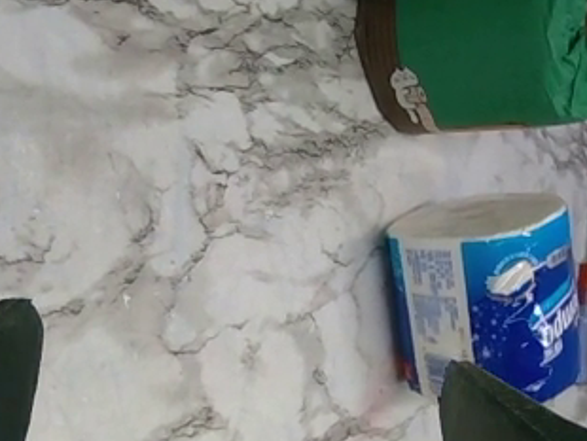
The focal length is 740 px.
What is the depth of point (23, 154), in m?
0.289
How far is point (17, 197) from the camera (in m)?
0.288
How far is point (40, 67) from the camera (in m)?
0.293
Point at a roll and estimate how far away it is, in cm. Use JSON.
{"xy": [483, 265], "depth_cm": 41.3}
